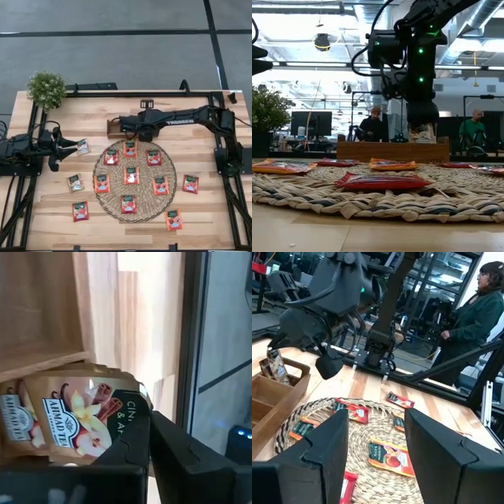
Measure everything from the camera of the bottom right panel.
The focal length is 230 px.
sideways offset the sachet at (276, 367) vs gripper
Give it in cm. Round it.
That's 16 cm left.
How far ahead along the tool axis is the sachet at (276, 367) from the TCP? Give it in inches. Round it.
Still 12 in.
